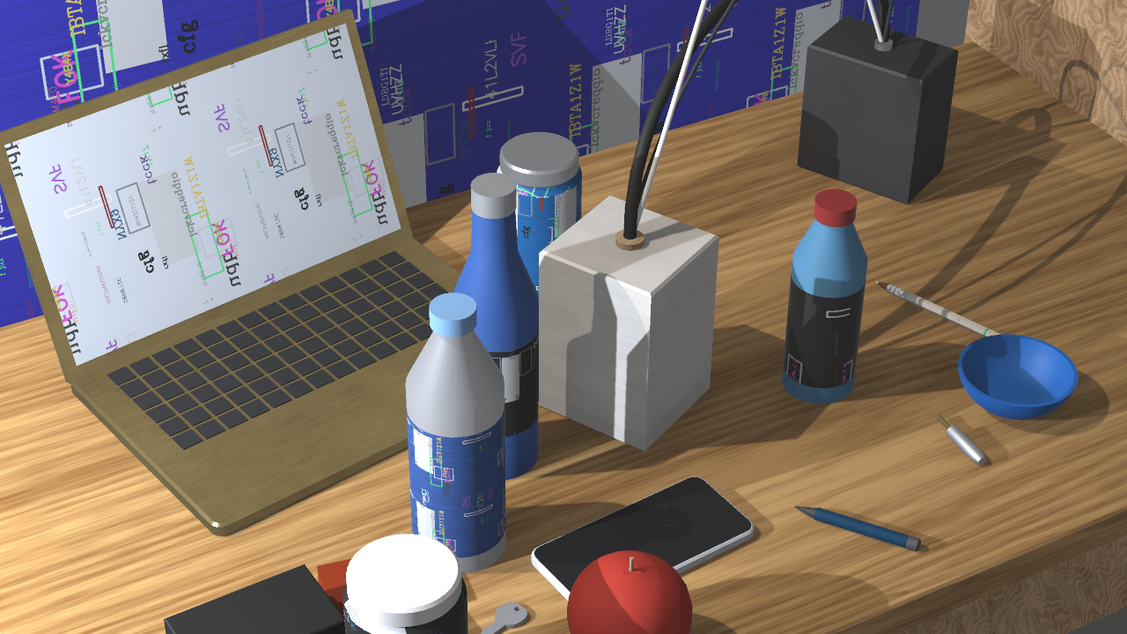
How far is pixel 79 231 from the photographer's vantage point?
1570 millimetres

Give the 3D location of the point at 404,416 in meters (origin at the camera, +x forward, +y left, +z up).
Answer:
(1.551, 0.116, -0.073)

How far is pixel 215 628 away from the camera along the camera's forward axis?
130.9 centimetres

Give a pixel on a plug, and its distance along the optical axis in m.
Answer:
[963,442], 1.538 m

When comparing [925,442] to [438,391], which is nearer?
[438,391]

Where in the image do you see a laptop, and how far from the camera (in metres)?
[232,269], 1.648 metres

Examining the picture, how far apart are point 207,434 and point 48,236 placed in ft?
0.62

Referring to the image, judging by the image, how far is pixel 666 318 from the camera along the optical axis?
58.61 inches

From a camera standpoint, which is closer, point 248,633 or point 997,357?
point 248,633

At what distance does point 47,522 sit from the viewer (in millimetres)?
1473

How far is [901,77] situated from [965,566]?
18.62 inches

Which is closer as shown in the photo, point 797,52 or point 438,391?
point 438,391

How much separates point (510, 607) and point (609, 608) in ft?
0.36

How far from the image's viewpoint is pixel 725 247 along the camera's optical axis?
5.749 feet

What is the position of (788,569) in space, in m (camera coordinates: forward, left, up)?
(1.442, -0.153, -0.171)

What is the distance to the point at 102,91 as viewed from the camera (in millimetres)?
1714

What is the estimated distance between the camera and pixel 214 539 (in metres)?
1.46

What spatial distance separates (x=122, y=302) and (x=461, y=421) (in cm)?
36.8

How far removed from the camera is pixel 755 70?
6.775 ft
